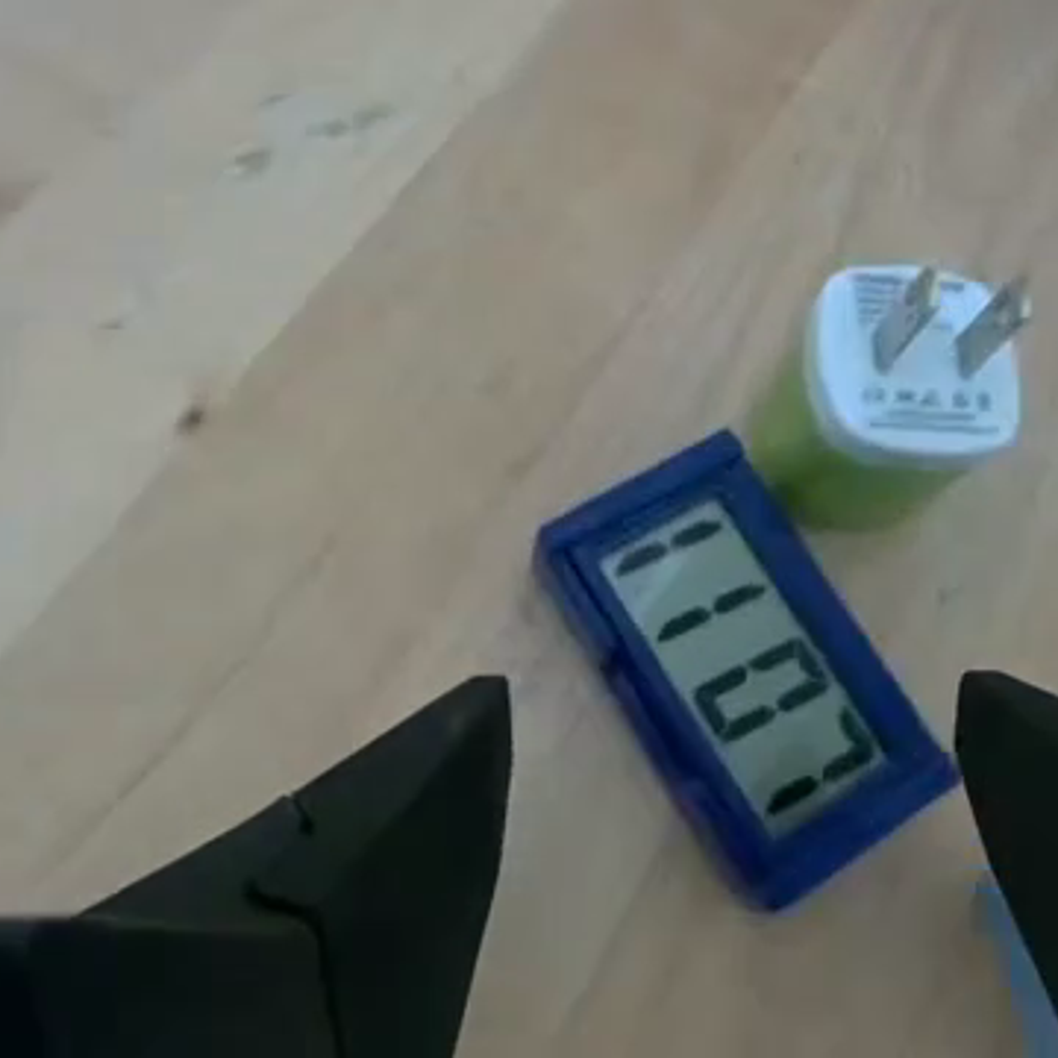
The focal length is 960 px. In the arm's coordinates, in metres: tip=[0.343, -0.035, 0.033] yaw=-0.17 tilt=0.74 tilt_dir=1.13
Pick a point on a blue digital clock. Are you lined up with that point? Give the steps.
Blue digital clock: pixel (745, 668)
Where the gripper would land if lowered vertically: (674, 737)
Offset right in the image ≈ 0.010 m
Offset up in the image ≈ 0.010 m
Image right, in the arm's axes = (cos(yaw), sin(yaw)) = (cos(-0.17), sin(-0.17)) = (0.986, -0.169)
Image up, in the arm's axes = (-sin(yaw), cos(yaw)) = (0.169, 0.986)
Move = offset right · image right + offset up · image up = 0.010 · (0.986, -0.169) + 0.010 · (0.169, 0.986) = (0.012, 0.008) m
Goal = tip + move = (0.343, -0.035) + (0.012, 0.008) = (0.355, -0.027) m
Length of the move = √(0.012² + 0.008²) = 0.014 m
Lined up (within 0.02 m)? 0.014 < 0.02, so yes
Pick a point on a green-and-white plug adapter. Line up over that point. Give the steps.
Green-and-white plug adapter: pixel (900, 398)
Where the gripper would land if lowered vertically: (674, 737)
Offset right in the image ≈ 0.025 m
Offset up in the image ≈ 0.043 m
Image right, in the arm's axes = (cos(yaw), sin(yaw)) = (cos(-0.17), sin(-0.17)) = (0.986, -0.169)
Image up, in the arm's axes = (-sin(yaw), cos(yaw)) = (0.169, 0.986)
Move = offset right · image right + offset up · image up = 0.025 · (0.986, -0.169) + 0.043 · (0.169, 0.986) = (0.032, 0.038) m
Goal = tip + move = (0.343, -0.035) + (0.032, 0.038) = (0.375, 0.003) m
Length of the move = √(0.032² + 0.038²) = 0.050 m
Lined up before the move (within 0.02 m)? 0.050 ≥ 0.02, so no
